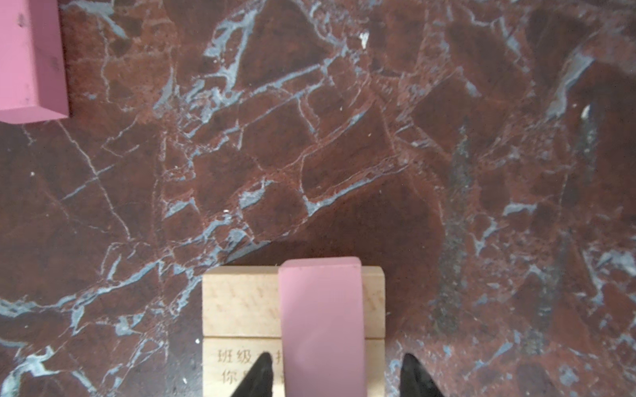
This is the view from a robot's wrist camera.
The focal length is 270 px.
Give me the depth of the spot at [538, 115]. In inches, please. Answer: Approximately 4.6 in.
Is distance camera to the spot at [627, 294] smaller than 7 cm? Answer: No
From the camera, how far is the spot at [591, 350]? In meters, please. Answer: Roughly 0.110 m.
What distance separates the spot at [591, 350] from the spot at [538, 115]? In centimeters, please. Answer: 10.1 cm or so.
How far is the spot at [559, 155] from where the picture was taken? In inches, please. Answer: Close to 4.5 in.
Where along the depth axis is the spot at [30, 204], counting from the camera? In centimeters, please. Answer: Roughly 13.7 cm.
